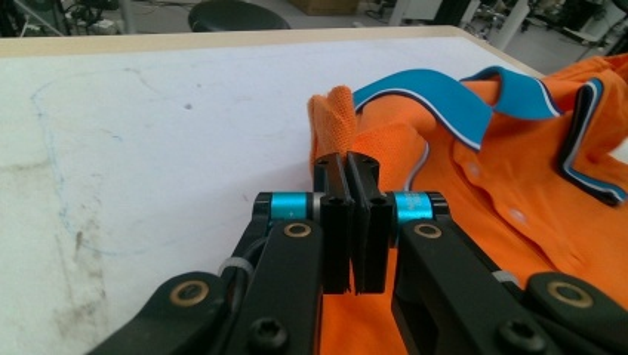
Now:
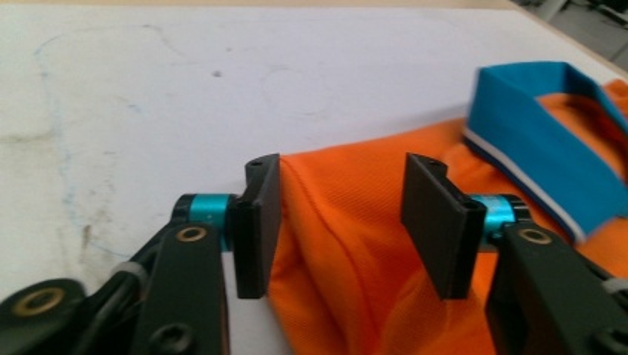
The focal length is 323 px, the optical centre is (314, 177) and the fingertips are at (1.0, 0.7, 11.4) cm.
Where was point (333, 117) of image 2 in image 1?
[288, 137]
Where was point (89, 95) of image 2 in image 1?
[78, 129]
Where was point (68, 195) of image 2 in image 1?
[63, 210]
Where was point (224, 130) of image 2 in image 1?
[194, 152]
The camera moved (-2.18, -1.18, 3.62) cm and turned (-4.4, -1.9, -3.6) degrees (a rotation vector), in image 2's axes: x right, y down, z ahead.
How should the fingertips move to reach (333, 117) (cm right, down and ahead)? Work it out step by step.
Match in image 1: (288, 137)
Lens distortion: small
Corrected for the turn = (288, 137) rotated by (4.4, 1.9, 3.6) degrees = (302, 110)
Disparity in x = 302 - 333 = -31 px
Pixels from centre = 302 - 314 = -12 px
Depth = (focal length * move right - pixels from centre * move ahead) / disparity = (323 * (-2.18) - (-12) * 3.62) / (-31) = (-704.14 - (-43.44)) / (-31) = -660.7 / (-31) = 21.3 cm
Right of the camera = (x - centre x) * depth / focal length = (333 - 314) * 21.3 / 323 = 1.3 cm
Down from the camera = (y - centre y) * depth / focal length = (117 - 177) * 21.3 / 323 = -4.0 cm
From the fingertips = (right, down, depth) - fingertips = (1.3, -4.0, 21.3) - (1.0, 0.7, 11.4) = (0.3, -4.7, 9.9) cm
Between the fingers? no
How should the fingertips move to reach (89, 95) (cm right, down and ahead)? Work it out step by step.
Match in image 1: (78, 129)
Lens distortion: small
Corrected for the turn = (78, 129) rotated by (4.4, 1.9, 3.6) degrees = (95, 90)
Disparity in x = 95 - 89 = 6 px, too small to triangulate
Depth by eye ~ 17.4 cm
Right of the camera ~ -12.3 cm
Down from the camera ~ -4.5 cm
From the fingertips = (right, down, depth) - fingertips = (-12.3, -4.5, 17.4) - (1.0, 0.7, 11.4) = (-13.3, -5.2, 6.0) cm
Between the fingers? no
